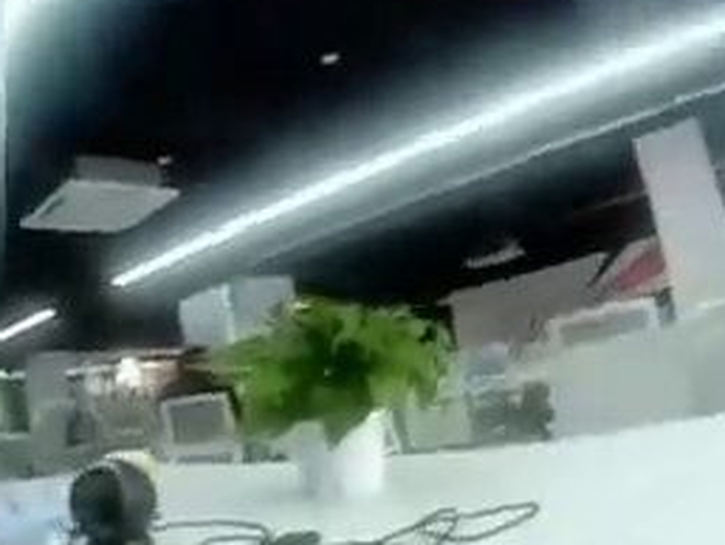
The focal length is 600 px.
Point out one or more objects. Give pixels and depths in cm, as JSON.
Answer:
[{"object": "potted plant", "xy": [339, 385], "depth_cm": 88.5}]

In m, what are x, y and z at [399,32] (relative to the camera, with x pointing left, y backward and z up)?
(-0.268, -3.248, 1.354)

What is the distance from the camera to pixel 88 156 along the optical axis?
12.434 feet

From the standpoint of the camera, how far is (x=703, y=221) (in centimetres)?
455.7

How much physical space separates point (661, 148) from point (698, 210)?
61.5 centimetres

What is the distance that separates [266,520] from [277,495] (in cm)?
19.4

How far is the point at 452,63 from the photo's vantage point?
3639mm

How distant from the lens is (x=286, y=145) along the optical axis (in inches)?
167.29

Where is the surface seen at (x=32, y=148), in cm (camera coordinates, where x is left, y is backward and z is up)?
(211.6, -343.9, 85.3)

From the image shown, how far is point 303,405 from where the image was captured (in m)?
0.89

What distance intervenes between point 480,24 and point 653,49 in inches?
52.63

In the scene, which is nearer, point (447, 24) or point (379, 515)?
point (379, 515)

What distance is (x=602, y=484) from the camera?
0.70 meters

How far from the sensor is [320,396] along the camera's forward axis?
885 mm

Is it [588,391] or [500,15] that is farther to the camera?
[500,15]

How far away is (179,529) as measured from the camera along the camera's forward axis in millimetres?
800

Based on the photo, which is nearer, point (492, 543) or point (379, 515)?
point (492, 543)

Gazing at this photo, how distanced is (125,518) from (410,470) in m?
0.68
